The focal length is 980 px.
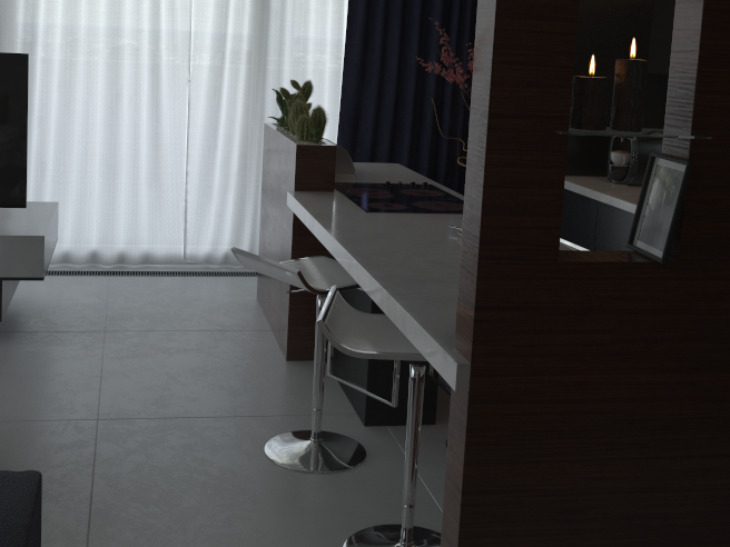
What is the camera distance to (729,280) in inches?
86.6

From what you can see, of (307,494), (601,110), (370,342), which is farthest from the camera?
(307,494)

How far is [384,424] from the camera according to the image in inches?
148

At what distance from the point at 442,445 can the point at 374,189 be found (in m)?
1.26

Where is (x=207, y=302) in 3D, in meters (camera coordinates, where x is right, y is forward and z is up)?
(-0.84, 5.23, -0.16)

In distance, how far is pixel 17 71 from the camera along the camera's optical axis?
424 centimetres

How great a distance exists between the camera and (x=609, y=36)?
5.15m

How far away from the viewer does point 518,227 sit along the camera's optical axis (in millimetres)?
2054

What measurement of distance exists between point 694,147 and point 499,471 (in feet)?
2.64

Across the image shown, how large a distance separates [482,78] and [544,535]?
1.00 meters

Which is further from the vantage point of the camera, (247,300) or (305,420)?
(247,300)

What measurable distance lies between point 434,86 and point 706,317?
397 cm

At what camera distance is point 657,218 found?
7.16ft

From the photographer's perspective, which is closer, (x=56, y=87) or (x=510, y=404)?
(x=510, y=404)

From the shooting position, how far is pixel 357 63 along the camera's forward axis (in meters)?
5.84

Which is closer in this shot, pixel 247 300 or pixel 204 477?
pixel 204 477

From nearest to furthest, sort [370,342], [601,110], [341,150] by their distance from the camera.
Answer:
[601,110], [370,342], [341,150]

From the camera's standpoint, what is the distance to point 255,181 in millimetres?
5960

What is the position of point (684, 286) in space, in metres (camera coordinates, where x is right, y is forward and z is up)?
(0.69, 2.18, -0.02)

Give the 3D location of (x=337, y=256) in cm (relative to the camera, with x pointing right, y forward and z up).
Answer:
(-9, 323, 6)

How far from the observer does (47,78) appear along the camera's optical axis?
5.51m

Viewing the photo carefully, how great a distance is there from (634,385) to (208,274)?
393 centimetres

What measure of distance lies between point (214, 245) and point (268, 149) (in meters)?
1.19
